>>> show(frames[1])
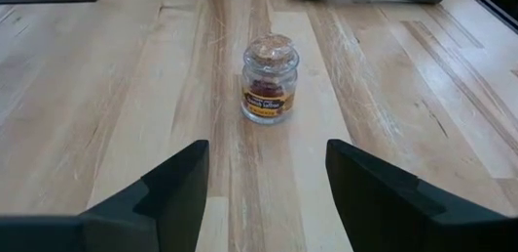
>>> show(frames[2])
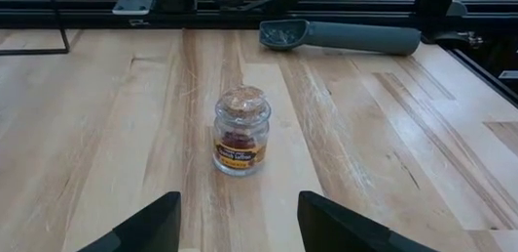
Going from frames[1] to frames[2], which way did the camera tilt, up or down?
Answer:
up
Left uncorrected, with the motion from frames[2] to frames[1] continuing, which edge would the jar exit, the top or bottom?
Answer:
top
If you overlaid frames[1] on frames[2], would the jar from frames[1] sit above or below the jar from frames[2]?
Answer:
above
